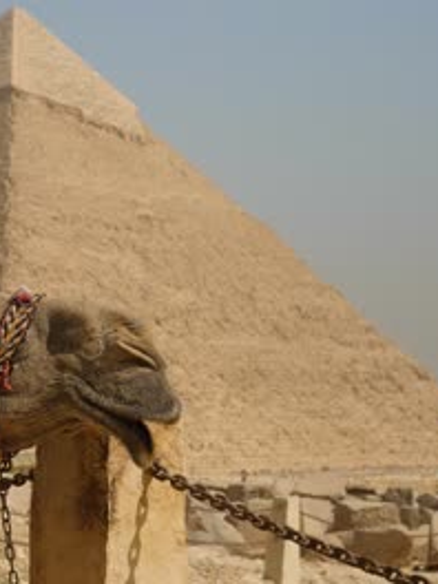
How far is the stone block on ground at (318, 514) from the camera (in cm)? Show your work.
Endpoints: (317, 498), (318, 537)
True size: about 30.0 cm
Size in the image = sqrt((318 - 317)^2 + (537 - 498)^2) = 39 px
Focal length: about 1580 px
Distance = focal length * true size / size in the image = 1580 * 30.0 / 39 = 1215.4 cm
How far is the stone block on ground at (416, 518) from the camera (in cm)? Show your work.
Endpoints: (399, 516), (432, 516)
True size: about 28.1 cm
Size in the image = 432 - 399 = 33 px
Distance = focal length * true size / size in the image = 1580 * 28.1 / 33 = 1345.4 cm
